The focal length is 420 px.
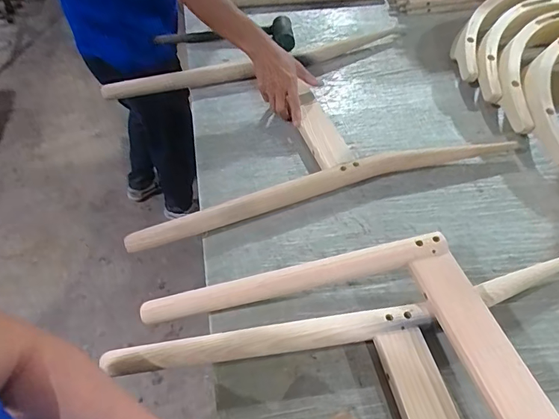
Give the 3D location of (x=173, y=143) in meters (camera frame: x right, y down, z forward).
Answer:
(-0.374, -0.233, 1.490)

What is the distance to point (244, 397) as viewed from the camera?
1.708 ft

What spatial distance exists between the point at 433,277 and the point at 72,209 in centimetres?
148.8

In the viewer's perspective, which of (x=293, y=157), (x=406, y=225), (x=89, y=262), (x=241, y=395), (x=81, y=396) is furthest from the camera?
(x=89, y=262)

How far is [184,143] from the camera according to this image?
1.495 metres

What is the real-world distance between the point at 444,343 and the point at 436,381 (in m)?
0.055

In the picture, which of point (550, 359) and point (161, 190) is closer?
point (550, 359)

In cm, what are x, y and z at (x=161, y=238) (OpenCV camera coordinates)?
(-17.6, 4.3, 62.6)

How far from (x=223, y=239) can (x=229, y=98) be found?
0.347 metres

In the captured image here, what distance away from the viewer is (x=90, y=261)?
1.460m

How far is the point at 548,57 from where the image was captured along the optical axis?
2.738 ft

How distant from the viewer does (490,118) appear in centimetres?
86.0

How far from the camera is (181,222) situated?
2.078 ft

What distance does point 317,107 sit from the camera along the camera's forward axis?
32.68 inches

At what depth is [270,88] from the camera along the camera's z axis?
818 millimetres

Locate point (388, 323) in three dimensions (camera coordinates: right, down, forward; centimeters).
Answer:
(14.0, 14.8, 54.6)

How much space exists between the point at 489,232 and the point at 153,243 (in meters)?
0.525

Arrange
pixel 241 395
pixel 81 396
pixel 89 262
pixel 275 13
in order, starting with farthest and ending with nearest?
pixel 89 262 > pixel 275 13 > pixel 241 395 > pixel 81 396

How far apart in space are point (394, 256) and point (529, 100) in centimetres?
46.0

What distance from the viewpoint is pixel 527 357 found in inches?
21.68

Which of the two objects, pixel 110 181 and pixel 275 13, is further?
pixel 110 181

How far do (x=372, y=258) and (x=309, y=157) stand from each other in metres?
0.254

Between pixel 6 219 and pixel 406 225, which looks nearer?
pixel 406 225
